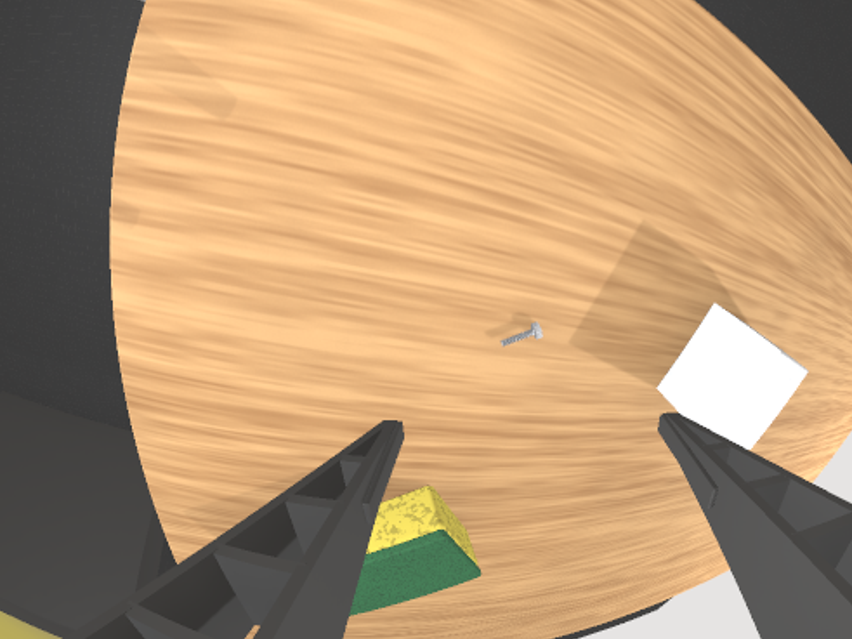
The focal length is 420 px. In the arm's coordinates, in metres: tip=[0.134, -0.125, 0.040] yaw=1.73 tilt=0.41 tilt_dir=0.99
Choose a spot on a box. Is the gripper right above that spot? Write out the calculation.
Box: pixel (731, 379)
Spot straight below the gripper: (469, 311)
Error right in the picture ≈ 0.127 m
Error up in the picture ≈ -0.046 m
Picture right, in the arm's axes = (cos(yaw), sin(yaw)) = (cos(1.73), sin(1.73)) = (-0.159, 0.987)
Picture up, in the arm's axes = (-sin(yaw), cos(yaw)) = (-0.987, -0.159)
Move = error right × picture right + error up × picture up = 0.127 × (-0.159, 0.987) + (-0.046) × (-0.987, -0.159) = (0.025, 0.133) m
Goal = tip + move = (0.134, -0.125) + (0.025, 0.133) = (0.159, 0.008) m
Distance to move = √(0.025² + 0.133²) = 0.135 m
Lined up (within 0.02 m)? 0.135 ≥ 0.02, so no
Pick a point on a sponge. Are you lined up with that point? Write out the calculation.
Sponge: pixel (413, 553)
Spot straight below the gripper: (469, 311)
Error right in the picture ≈ -0.045 m
Error up in the picture ≈ -0.111 m
Picture right, in the arm's axes = (cos(yaw), sin(yaw)) = (cos(1.73), sin(1.73)) = (-0.159, 0.987)
Picture up, in the arm's axes = (-sin(yaw), cos(yaw)) = (-0.987, -0.159)
Move = error right × picture right + error up × picture up = -0.045 × (-0.159, 0.987) + (-0.111) × (-0.987, -0.159) = (0.117, -0.027) m
Goal = tip + move = (0.134, -0.125) + (0.117, -0.027) = (0.251, -0.152) m
Distance to move = √(0.117² + (-0.027)²) = 0.120 m
Lined up (within 0.02 m)? 0.120 ≥ 0.02, so no
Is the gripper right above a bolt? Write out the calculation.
Bolt: pixel (524, 334)
Spot straight below the gripper: (469, 311)
Error right in the picture ≈ 0.022 m
Error up in the picture ≈ -0.013 m
Picture right, in the arm's axes = (cos(yaw), sin(yaw)) = (cos(1.73), sin(1.73)) = (-0.159, 0.987)
Picture up, in the arm's axes = (-sin(yaw), cos(yaw)) = (-0.987, -0.159)
Move = error right × picture right + error up × picture up = 0.022 × (-0.159, 0.987) + (-0.013) × (-0.987, -0.159) = (0.009, 0.024) m
Goal = tip + move = (0.134, -0.125) + (0.009, 0.024) = (0.143, -0.101) m
Distance to move = √(0.009² + 0.024²) = 0.026 m
Lined up (within 0.02 m)? 0.026 ≥ 0.02, so no
